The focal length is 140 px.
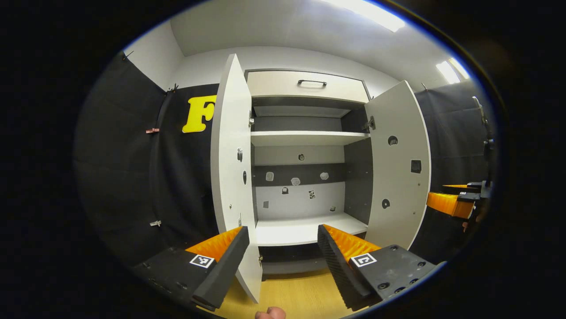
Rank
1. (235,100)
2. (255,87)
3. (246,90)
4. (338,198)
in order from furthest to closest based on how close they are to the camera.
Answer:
(338,198) → (255,87) → (246,90) → (235,100)

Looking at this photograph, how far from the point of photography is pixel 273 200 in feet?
0.588

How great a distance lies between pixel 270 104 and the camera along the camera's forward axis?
0.135m

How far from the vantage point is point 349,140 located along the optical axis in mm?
136

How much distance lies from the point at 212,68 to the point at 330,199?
0.352 m

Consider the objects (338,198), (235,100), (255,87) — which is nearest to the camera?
(235,100)

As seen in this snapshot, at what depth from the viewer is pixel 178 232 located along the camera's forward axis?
0.546ft

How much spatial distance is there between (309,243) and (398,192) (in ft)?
0.296

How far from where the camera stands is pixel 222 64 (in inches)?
8.26

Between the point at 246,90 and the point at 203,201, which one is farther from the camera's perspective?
the point at 203,201

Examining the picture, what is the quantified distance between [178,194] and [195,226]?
65 mm

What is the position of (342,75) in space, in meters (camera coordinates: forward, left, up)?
(0.118, -0.066, 0.108)

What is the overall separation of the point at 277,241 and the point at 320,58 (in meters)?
0.375

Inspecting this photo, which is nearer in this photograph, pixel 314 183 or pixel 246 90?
pixel 246 90

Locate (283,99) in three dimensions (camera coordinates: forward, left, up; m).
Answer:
(0.121, -0.001, 0.066)

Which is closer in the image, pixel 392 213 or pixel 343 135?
pixel 392 213

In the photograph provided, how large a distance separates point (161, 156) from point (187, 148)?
0.054 m

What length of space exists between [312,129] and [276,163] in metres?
0.072

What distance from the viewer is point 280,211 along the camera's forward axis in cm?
17.9

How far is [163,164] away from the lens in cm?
16.9

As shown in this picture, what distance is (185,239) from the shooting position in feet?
0.548

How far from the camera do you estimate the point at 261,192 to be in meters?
0.179

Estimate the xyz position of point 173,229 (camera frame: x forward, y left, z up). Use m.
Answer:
(0.164, 0.190, -0.134)
